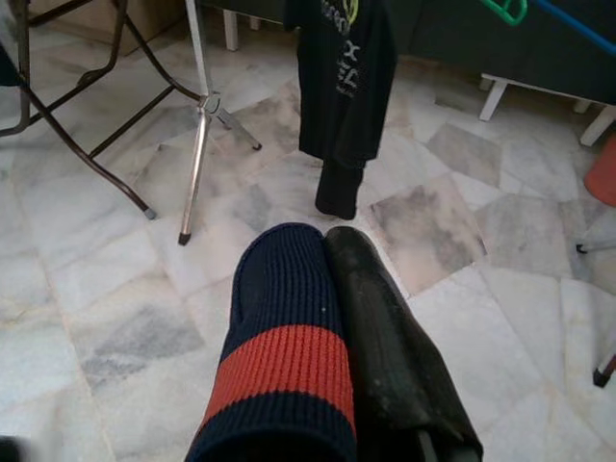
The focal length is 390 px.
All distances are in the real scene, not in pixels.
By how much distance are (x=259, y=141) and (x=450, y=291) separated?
0.799 m

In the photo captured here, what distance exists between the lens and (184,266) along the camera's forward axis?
1029 millimetres

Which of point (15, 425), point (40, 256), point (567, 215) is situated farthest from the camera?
point (567, 215)

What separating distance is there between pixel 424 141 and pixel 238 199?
2.376 feet

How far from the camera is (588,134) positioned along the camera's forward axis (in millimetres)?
1477

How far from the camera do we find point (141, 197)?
3.819 feet

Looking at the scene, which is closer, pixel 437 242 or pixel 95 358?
pixel 95 358

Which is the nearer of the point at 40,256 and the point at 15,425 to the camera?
the point at 15,425

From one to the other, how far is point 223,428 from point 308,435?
1.04 inches

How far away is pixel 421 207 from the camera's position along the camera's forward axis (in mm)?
1228

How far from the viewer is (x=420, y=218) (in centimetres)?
119.8

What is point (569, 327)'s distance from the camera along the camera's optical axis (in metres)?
1.000

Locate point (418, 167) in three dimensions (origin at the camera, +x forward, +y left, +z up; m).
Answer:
(1.347, -0.375, 0.202)

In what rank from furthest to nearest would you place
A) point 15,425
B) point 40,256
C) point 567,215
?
1. point 567,215
2. point 40,256
3. point 15,425

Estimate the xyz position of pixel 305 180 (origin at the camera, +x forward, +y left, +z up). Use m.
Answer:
(1.264, 0.011, 0.149)

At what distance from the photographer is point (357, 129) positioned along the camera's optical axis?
0.755 m

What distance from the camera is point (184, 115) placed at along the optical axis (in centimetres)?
143.5

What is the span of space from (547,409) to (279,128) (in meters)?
1.140

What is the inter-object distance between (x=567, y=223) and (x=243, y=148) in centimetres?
107.6

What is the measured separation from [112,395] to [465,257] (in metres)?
0.949

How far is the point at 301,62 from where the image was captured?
2.997 ft

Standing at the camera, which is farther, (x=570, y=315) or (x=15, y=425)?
(x=570, y=315)

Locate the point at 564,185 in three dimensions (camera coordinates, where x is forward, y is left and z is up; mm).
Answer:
(1345, -878, 143)
